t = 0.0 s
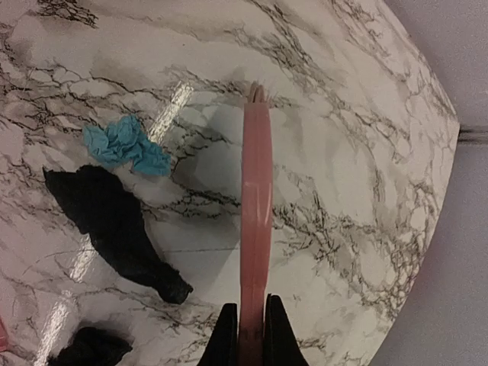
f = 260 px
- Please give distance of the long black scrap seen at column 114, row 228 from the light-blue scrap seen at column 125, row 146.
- They're about 6.3 cm apart.
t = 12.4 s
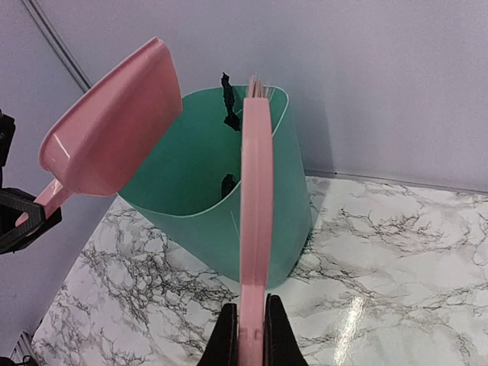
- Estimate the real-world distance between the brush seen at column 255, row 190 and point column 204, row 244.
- Looks like 21.1 cm.
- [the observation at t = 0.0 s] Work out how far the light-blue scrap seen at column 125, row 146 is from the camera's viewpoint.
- 17.9 cm or so.
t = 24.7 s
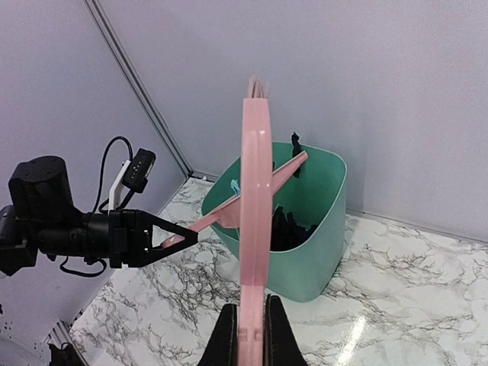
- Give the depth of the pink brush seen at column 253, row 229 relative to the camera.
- The camera is 7.9 cm from the pink brush seen at column 253, row 229.
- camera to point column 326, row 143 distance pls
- Roughly 53.6 cm from the viewpoint.
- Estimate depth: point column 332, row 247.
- 40.9 cm.
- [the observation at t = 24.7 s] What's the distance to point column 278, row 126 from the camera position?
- Its depth is about 58.2 cm.
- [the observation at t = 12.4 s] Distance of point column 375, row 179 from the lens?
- Roughly 47.1 cm from the viewpoint.
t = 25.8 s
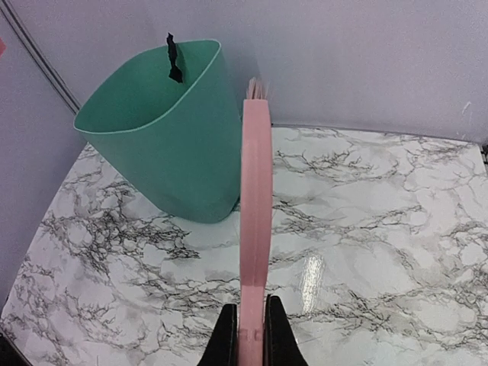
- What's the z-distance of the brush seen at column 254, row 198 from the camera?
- Looks like 7.9 cm.
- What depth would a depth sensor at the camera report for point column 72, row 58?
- Approximately 58.9 cm.
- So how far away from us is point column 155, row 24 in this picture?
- It's 45.8 cm away.
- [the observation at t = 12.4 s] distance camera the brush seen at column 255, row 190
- I'd estimate 7.8 cm.
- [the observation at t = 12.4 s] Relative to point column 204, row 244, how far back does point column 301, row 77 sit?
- It's 11.6 cm deeper.
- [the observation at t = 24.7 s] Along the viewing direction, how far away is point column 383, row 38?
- About 31.5 cm from the camera.
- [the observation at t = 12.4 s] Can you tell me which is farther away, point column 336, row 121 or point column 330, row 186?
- The more distant is point column 330, row 186.
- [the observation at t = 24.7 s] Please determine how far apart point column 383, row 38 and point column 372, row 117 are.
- 15.0 cm or so.
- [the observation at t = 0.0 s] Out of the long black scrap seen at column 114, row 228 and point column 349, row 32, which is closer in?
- Should be the long black scrap seen at column 114, row 228.
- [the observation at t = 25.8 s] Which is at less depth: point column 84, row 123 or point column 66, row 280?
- It looks like point column 84, row 123 is nearer.
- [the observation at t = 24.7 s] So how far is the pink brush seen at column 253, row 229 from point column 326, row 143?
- Best guess: 50.2 cm.
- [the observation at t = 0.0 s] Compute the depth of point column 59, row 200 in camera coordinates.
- Around 16.9 cm.
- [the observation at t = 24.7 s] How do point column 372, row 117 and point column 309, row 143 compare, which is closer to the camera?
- I'd say point column 372, row 117.
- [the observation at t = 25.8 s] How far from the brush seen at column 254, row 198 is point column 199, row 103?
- Looks like 24.8 cm.
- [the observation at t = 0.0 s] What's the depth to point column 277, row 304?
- Somewhere near 8.7 cm.
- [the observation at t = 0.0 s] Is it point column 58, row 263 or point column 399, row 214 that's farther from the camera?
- It would be point column 399, row 214.
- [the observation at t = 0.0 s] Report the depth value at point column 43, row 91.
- Maybe 16.0 cm.
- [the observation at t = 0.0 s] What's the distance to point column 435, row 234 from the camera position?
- Roughly 41.8 cm.
